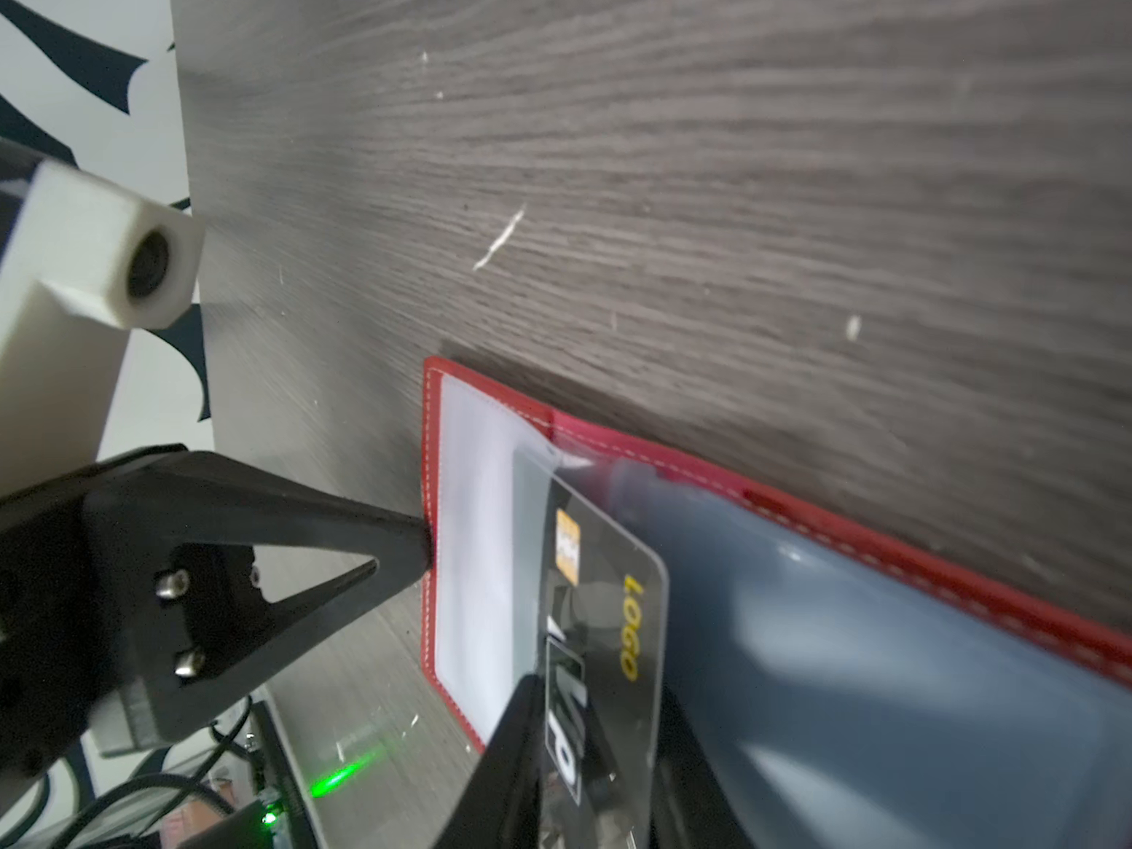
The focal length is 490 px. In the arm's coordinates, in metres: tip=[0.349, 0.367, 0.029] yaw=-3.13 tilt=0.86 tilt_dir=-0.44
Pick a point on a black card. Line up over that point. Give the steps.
Black card: pixel (598, 801)
Spot straight below the gripper: (634, 667)
Error right in the image ≈ 0.015 m (measured parallel to the ground, though from here the point appears left of the landing spot)
Error up in the image ≈ -0.003 m
Image right, in the arm's axes = (cos(yaw), sin(yaw)) = (cos(-3.13), sin(-3.13)) = (-1.000, -0.012)
Image up, in the arm's axes = (-sin(yaw), cos(yaw)) = (0.012, -1.000)
Move = error right · image right + error up · image up = 0.015 · (-1.000, -0.012) + (-0.003) · (0.012, -1.000) = (-0.015, 0.003) m
Goal = tip + move = (0.349, 0.367) + (-0.015, 0.003) = (0.334, 0.370) m
Length of the move = √((-0.015)² + 0.003²) = 0.015 m
Lined up before the move (within 0.02 m)? 0.015 < 0.02, so yes
